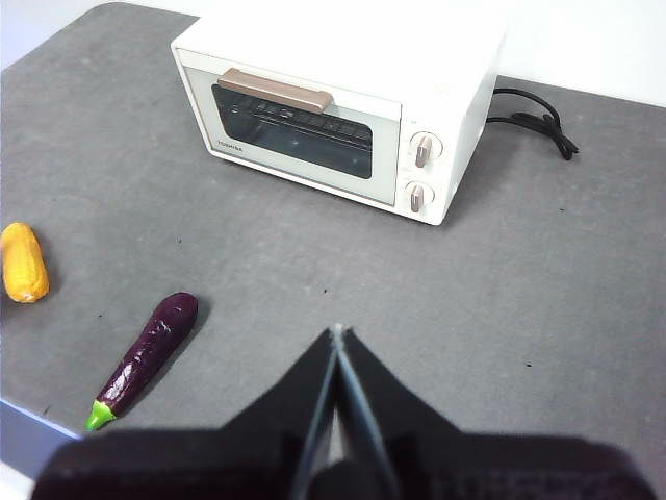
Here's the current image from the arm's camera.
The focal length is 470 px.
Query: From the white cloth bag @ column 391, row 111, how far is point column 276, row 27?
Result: not visible
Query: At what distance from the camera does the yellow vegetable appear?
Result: 580 mm
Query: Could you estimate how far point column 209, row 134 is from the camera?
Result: 683 mm
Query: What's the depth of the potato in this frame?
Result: no potato in this image
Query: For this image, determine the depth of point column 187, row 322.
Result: 543 mm
